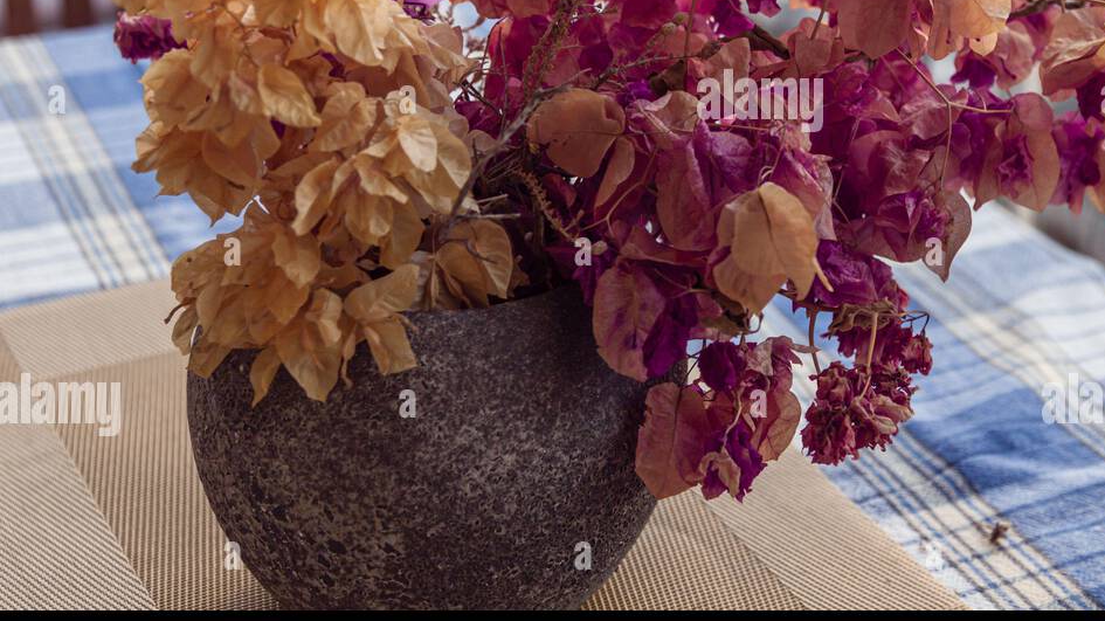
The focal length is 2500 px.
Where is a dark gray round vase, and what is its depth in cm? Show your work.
Pixel: (435, 473)
Opposite edges: (207, 496), (632, 446)
Size in the image = √((632 - 207)² + (496 - 446)²) = 428 px
Real size ≈ 13.5 cm
Distance = focal length · real size / size in the image = 2500 · 13.5 / 428 = 78.9 cm
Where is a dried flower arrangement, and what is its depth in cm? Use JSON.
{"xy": [636, 75], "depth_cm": 81.1}
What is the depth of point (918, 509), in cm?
98.0
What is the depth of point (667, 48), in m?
0.81
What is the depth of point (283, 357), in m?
0.75
